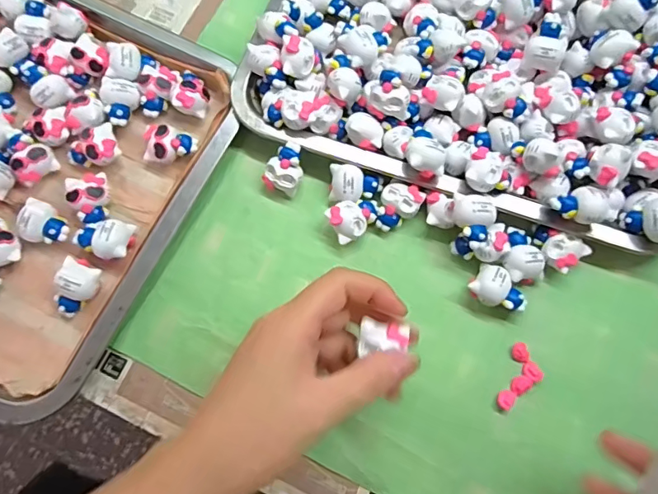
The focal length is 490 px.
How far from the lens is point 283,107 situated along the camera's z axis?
1.023 ft

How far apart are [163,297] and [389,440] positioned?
164mm

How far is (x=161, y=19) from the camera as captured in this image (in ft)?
1.229

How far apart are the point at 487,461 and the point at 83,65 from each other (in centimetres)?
36.6

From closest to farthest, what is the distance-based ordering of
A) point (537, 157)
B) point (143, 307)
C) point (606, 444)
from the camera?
1. point (606, 444)
2. point (537, 157)
3. point (143, 307)

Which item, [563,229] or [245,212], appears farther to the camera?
[245,212]

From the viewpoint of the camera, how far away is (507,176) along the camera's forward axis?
29.6cm

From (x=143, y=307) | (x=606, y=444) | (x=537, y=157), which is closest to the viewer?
(x=606, y=444)

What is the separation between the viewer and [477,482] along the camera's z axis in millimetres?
289

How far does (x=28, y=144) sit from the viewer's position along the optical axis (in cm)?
32.6

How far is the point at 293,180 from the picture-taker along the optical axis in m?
0.318

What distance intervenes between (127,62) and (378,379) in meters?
0.272

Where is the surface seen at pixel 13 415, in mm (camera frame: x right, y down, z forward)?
(-176, 93, 289)

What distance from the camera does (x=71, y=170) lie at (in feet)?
1.115

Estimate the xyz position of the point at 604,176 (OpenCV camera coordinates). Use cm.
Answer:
(16.9, -4.3, 29.3)

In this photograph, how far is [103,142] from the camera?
32.5 cm

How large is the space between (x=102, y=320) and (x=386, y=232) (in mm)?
181

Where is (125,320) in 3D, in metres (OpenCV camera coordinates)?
(-0.127, 0.045, 0.319)

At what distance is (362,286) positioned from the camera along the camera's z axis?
0.776 feet

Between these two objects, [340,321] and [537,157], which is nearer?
[340,321]

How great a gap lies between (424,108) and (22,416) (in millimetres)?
304

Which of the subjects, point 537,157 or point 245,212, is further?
point 245,212

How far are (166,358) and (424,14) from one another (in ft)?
0.946
